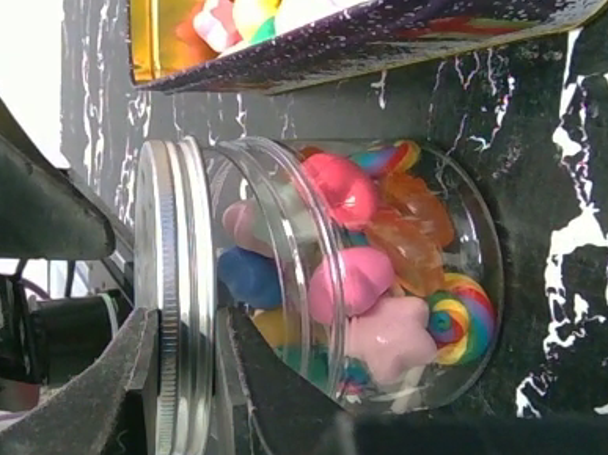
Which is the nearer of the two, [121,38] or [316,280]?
[316,280]

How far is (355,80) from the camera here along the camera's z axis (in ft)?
0.753

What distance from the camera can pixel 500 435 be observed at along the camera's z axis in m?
0.036

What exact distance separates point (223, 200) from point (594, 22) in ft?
0.291

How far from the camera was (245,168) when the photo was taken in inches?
6.42

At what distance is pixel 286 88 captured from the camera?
0.848 feet

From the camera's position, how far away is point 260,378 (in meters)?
0.100

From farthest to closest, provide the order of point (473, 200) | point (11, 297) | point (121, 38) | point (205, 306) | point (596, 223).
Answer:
1. point (121, 38)
2. point (11, 297)
3. point (473, 200)
4. point (596, 223)
5. point (205, 306)

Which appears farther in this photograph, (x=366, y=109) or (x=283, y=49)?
(x=366, y=109)

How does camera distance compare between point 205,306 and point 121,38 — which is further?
point 121,38

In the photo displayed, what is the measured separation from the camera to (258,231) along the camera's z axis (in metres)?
0.159

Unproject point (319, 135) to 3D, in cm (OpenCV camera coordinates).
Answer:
(0.5, -3.3, 25.0)

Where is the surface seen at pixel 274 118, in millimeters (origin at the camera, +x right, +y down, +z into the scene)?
(-13, -44, 278)

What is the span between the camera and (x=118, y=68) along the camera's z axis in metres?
0.467

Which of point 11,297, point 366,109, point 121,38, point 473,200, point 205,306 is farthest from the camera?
point 121,38

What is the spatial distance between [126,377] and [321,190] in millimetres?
82

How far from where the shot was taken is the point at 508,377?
181mm

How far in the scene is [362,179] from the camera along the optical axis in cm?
17.4

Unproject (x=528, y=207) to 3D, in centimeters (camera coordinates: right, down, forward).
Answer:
(5.3, -0.5, 17.3)

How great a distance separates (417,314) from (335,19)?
7.3 cm

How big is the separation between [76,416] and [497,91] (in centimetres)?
13.6

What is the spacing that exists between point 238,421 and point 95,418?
0.018 m

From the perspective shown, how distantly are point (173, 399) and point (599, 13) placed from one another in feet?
0.394
